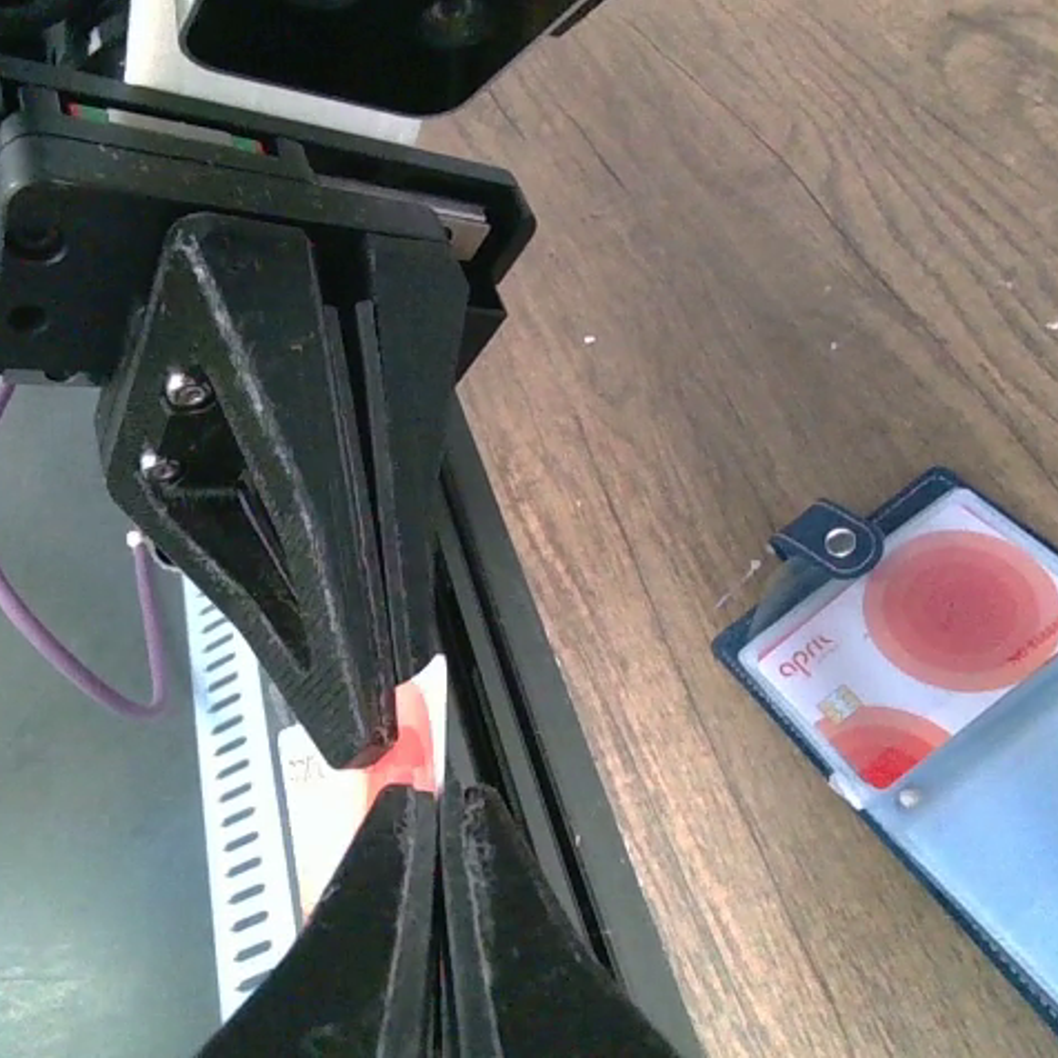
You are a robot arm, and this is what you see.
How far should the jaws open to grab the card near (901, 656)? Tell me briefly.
To grasp the card near (901, 656), the gripper must open about 54mm.

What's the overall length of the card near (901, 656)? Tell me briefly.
The true length of the card near (901, 656), not its pixel size, is 92mm.

